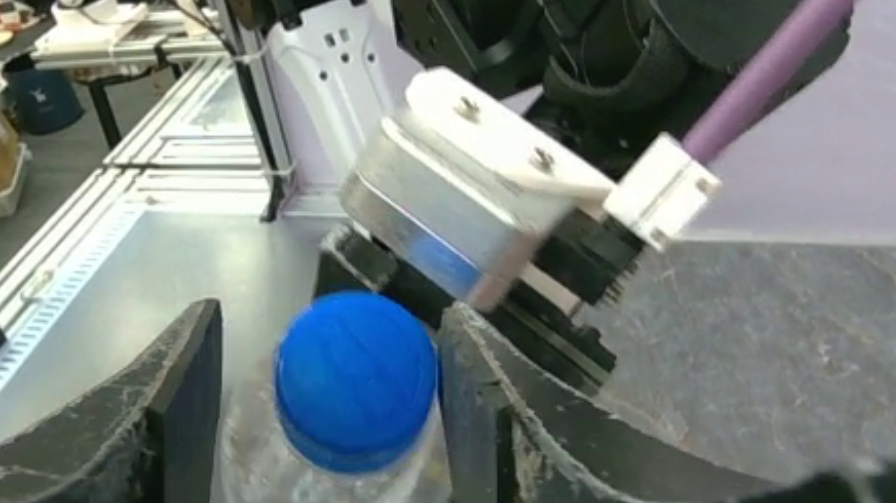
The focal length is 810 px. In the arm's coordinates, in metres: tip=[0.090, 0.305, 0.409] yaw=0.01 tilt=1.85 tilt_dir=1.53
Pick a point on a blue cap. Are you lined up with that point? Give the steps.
Blue cap: at (356, 376)
Where the gripper would land, going straight down: below the picture
Offset right in the picture ~ 0.005 m
Offset up in the picture ~ -0.013 m (measured parallel to the ground, though from here the point appears above the landing spot)
Picture right, in the arm's axes = (cos(yaw), sin(yaw)) = (cos(0.01), sin(0.01)) = (1.000, 0.010)
Picture up, in the arm's axes = (-sin(yaw), cos(yaw)) = (-0.010, 1.000)
Move = offset right * picture right + offset up * picture up = 0.005 * (1.000, 0.010) + (-0.013) * (-0.010, 1.000) = (0.005, -0.013) m
New position = tip + move = (0.090, 0.305) + (0.005, -0.013) = (0.095, 0.292) m
Distance to move = sqrt(0.005**2 + (-0.013)**2) = 0.014 m
Lined up (within 0.02 m)? 0.014 < 0.02, so yes
